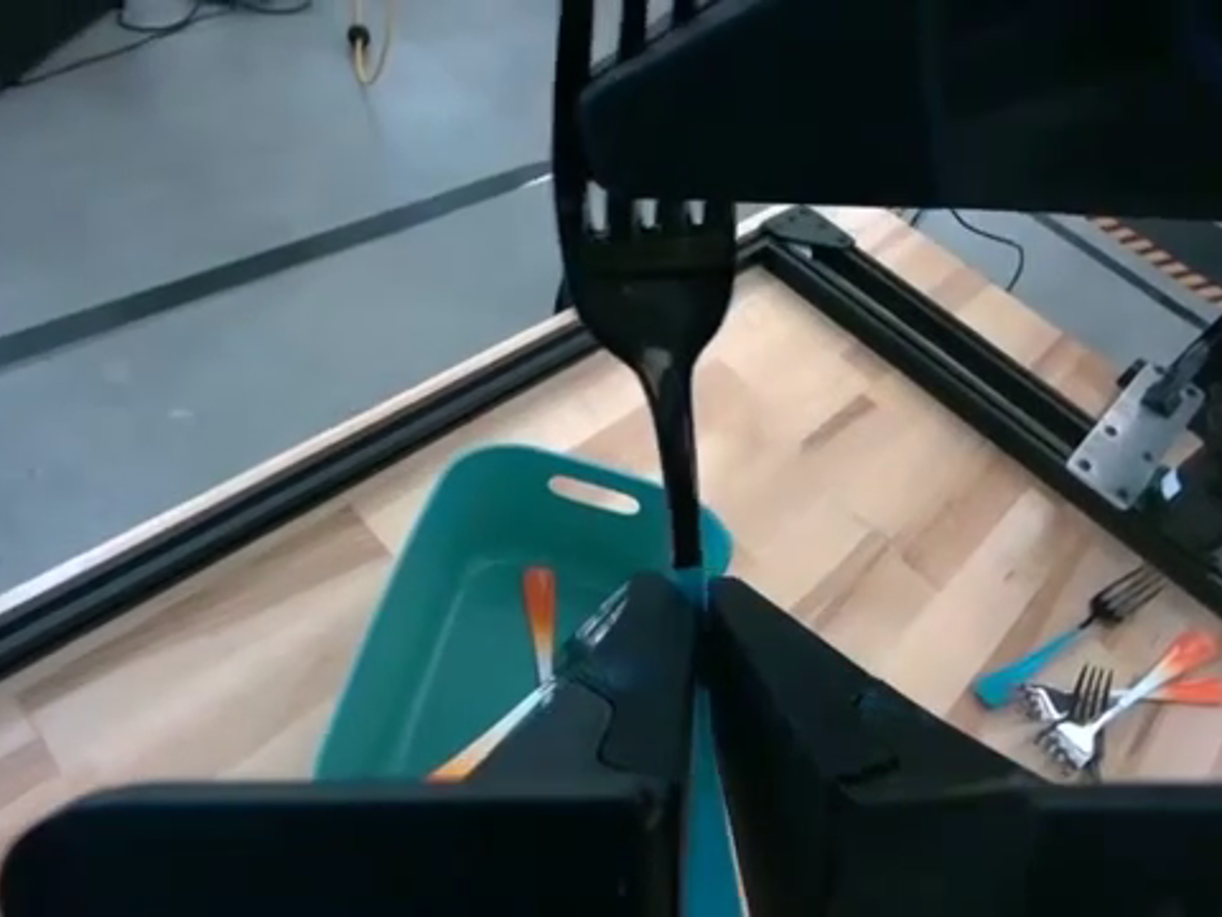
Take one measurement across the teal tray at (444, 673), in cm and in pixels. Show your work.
Actual span ≈ 17.2 cm
Edge pixels: (331, 722), (609, 472)
Span in pixels = √((609 − 331)² + (722 − 472)²) = 374 px
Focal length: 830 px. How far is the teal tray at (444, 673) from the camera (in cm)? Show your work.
Distance = focal length × actual span / span in pixels = 830 × 17.2 / 374 = 38.2 cm
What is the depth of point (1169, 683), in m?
0.501
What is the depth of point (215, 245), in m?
1.786
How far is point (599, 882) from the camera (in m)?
0.035
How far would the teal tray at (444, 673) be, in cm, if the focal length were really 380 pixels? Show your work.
Distance = focal length × actual span / span in pixels = 380 × 17.2 / 374 = 17.5 cm
